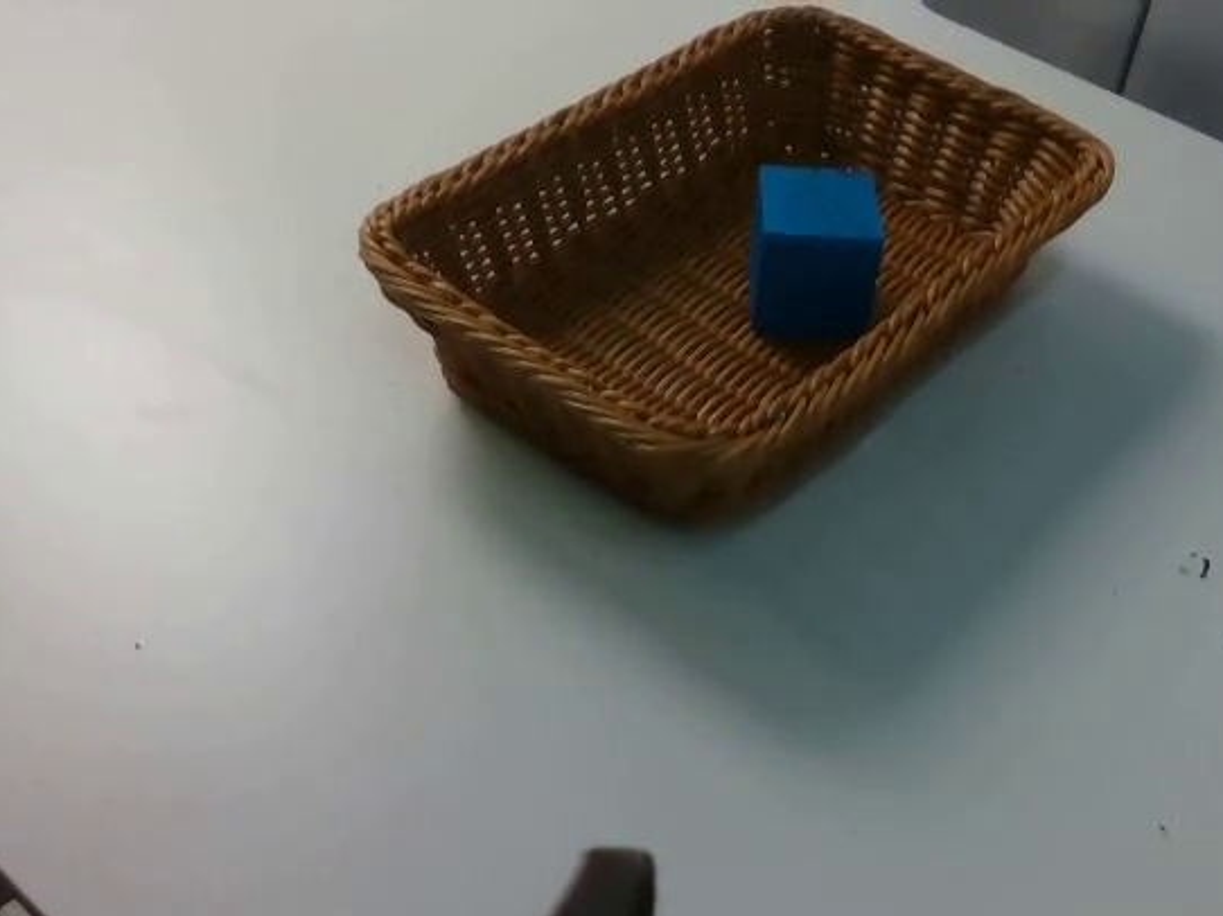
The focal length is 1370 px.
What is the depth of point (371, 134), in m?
0.686
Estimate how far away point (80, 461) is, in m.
0.523
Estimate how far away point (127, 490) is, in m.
0.516
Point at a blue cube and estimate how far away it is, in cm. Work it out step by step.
Pixel: (815, 226)
Edge pixels: (812, 339), (821, 168)
Apparent span = √((821 − 812)² + (339 − 168)²) = 171 px
True span ≈ 7.1 cm
Depth = focal length × true span ÷ apparent span = 1370 × 7.1 ÷ 171 = 56.9 cm
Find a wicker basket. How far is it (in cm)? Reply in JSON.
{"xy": [569, 265], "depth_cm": 60.5}
